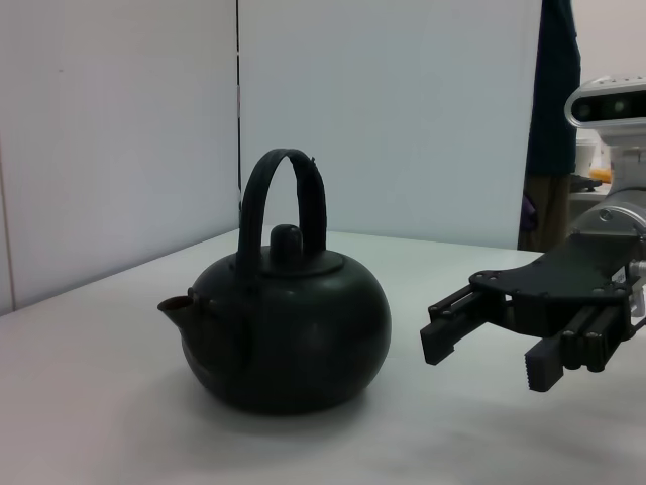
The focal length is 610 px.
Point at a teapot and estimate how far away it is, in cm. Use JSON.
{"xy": [284, 322], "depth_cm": 34.1}
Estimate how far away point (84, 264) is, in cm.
64.9
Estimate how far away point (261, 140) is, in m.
0.892
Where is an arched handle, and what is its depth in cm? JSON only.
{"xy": [310, 191], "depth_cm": 41.4}
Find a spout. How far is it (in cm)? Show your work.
Position in the image: (180, 308)
Edge pixels: (169, 298), (194, 321)
Size in the image = sqrt((194 - 169)^2 + (321 - 298)^2) = 34 px
Real size: about 1.6 cm
Distance from the camera = focal length * real size / size in the image = 610 * 1.6 / 34 = 28.7 cm
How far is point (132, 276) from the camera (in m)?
0.667
